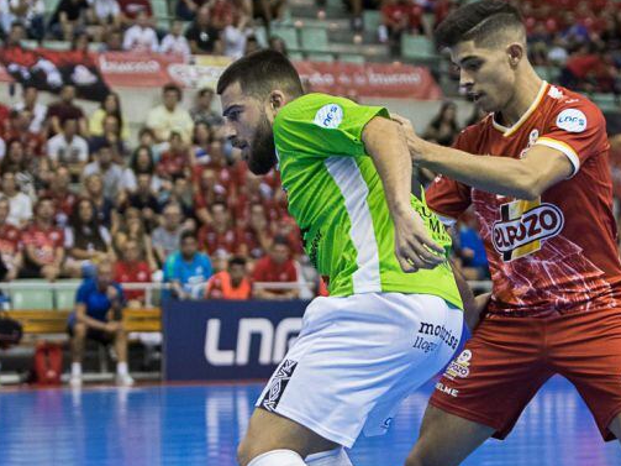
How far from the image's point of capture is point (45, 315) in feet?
65.4

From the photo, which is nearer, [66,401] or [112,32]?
[66,401]

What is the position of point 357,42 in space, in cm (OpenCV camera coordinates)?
(79, -319, 2721)

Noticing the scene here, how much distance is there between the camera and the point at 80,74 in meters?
22.9

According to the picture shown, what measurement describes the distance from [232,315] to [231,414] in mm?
5277

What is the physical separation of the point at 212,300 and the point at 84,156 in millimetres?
3010

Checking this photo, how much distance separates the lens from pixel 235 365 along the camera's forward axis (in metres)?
20.4

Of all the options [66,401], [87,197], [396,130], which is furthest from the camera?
[87,197]

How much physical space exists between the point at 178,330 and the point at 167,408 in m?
4.27

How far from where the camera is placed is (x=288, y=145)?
5.13 meters

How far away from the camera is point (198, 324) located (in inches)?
799

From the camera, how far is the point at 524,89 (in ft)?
17.9

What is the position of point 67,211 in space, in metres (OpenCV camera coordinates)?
(-3.09, -0.26, 20.79)

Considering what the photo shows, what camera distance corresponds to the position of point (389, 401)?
17.0ft

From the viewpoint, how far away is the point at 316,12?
27.8 metres

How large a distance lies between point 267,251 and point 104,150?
2.50 m

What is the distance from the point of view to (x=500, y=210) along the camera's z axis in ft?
18.2

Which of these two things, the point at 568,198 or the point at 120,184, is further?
the point at 120,184

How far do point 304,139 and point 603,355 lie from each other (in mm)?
1238

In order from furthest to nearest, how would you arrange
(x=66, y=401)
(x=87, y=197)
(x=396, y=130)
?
(x=87, y=197) → (x=66, y=401) → (x=396, y=130)

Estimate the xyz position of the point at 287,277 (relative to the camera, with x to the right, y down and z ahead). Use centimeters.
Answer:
(-31, 59, 2127)

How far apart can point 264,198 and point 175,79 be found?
2665 millimetres
